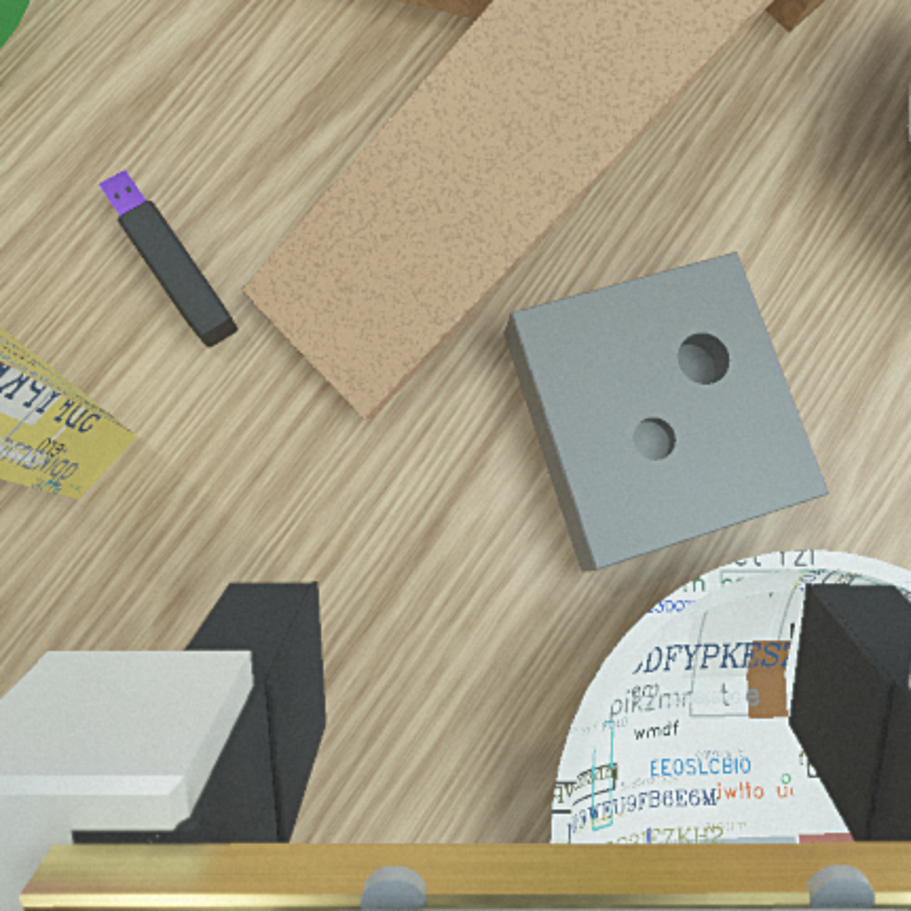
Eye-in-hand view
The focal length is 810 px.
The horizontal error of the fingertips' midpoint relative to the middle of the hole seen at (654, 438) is 0.062 m.
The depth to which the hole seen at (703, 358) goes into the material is 0.011 m.
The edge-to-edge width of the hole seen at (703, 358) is 0.014 m.
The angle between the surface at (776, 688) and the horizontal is 0°.
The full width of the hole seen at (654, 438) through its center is 0.011 m.
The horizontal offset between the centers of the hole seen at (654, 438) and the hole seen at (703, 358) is 0.026 m.
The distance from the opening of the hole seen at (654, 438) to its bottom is 0.006 m.
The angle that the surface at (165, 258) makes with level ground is 0°.
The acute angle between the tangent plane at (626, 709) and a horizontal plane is 41°.
